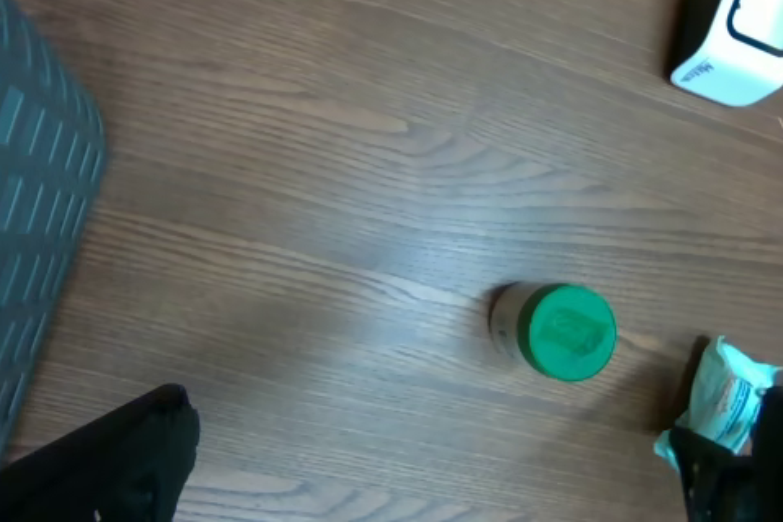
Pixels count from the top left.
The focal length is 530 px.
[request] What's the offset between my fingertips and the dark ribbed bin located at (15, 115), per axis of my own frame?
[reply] left by 20.0 centimeters, up by 1.3 centimeters and forward by 16.7 centimeters
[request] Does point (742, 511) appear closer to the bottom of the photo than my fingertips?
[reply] yes
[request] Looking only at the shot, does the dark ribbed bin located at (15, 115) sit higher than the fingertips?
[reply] yes
